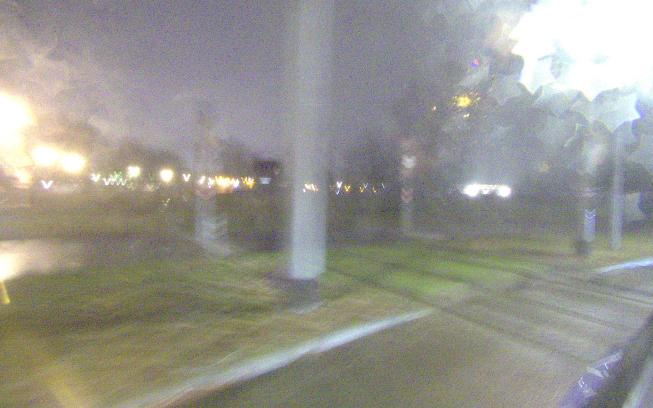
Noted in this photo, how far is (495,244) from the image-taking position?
34.3ft

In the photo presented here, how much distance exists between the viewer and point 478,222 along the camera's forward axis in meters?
17.1

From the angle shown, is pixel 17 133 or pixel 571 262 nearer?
pixel 571 262

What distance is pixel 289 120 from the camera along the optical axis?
3915 mm

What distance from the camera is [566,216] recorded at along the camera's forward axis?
21874mm

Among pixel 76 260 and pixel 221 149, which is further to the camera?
pixel 221 149

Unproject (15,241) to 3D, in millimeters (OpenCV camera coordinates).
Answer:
(-7517, 881, 8246)

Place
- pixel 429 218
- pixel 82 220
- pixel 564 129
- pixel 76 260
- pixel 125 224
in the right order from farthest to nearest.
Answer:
pixel 564 129 > pixel 429 218 > pixel 82 220 > pixel 125 224 > pixel 76 260

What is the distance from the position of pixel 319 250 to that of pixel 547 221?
15.4 meters

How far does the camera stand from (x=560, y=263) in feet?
26.0

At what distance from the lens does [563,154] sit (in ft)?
83.1

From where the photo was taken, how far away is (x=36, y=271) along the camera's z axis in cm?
572

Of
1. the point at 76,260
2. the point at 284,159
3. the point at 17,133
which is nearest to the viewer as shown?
the point at 76,260

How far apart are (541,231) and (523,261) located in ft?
26.3

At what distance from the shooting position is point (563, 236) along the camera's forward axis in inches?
493

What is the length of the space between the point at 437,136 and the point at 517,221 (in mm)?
5932

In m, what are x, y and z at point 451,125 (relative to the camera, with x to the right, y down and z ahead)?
(7.00, -4.21, 19.36)

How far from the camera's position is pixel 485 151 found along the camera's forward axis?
1944 centimetres

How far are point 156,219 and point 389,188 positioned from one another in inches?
1568

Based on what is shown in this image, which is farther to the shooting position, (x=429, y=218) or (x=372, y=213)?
(x=372, y=213)

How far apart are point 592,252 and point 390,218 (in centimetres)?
942

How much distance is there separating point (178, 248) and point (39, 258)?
102 inches

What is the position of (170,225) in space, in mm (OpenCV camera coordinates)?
(-5576, 747, 12263)
